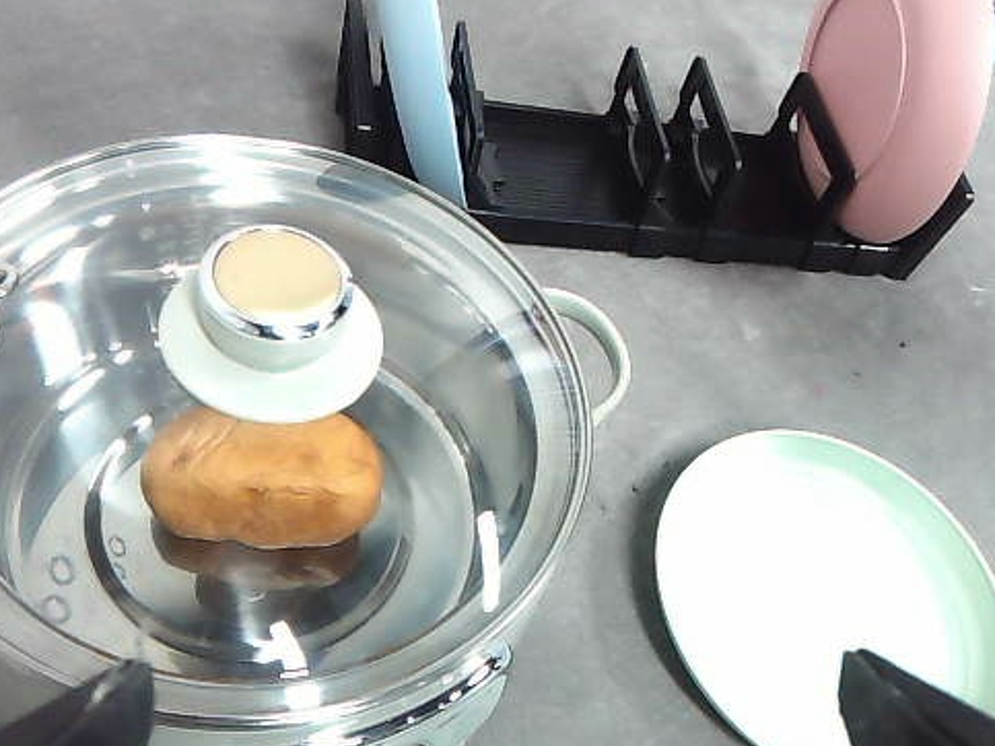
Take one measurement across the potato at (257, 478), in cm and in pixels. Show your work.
True size ≈ 9.2 cm
Edges: (143, 473), (381, 485)
Apparent size = sqrt((381 - 143)^2 + (485 - 473)^2) = 238 px
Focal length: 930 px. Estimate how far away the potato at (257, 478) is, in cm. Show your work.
Depth = focal length * true size / apparent size = 930 * 9.2 / 238 = 35.9 cm
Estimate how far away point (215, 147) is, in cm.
38.3
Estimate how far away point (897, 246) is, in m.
0.65
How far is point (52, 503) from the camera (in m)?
0.40
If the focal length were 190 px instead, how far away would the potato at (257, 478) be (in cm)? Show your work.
Depth = focal length * true size / apparent size = 190 * 9.2 / 238 = 7.3 cm
